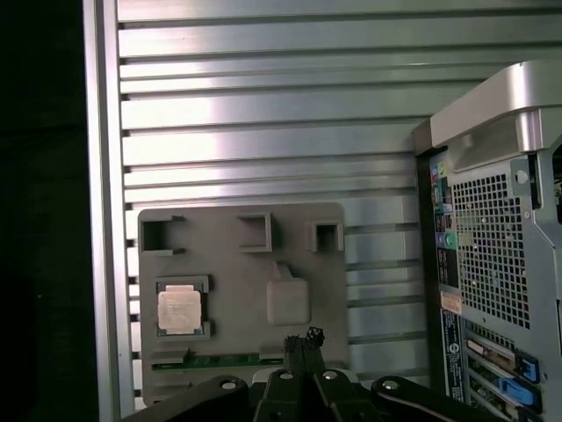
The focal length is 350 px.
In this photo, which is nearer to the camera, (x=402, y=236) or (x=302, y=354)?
(x=302, y=354)

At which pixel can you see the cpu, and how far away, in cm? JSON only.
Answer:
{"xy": [180, 309], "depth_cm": 35.0}

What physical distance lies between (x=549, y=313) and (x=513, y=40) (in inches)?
12.75

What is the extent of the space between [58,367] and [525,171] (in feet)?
4.72

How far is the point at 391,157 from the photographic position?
384mm

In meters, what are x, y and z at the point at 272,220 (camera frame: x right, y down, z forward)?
(-0.008, 0.005, 0.373)

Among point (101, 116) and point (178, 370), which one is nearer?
point (178, 370)

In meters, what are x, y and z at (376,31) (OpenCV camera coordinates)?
(0.108, -0.206, 0.386)

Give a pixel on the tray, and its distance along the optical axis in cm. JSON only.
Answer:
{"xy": [238, 265], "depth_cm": 36.9}

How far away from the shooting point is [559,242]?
215 millimetres

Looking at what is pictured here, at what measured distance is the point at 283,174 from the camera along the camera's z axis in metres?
0.38

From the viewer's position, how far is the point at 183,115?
1.242ft

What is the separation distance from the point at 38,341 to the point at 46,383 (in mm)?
147

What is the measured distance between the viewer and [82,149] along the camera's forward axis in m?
1.20

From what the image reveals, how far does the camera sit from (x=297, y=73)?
38.3 centimetres

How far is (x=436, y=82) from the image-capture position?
0.39 m

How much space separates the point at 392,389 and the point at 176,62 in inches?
15.05

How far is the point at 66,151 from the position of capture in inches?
47.29

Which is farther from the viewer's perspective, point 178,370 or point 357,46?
point 357,46
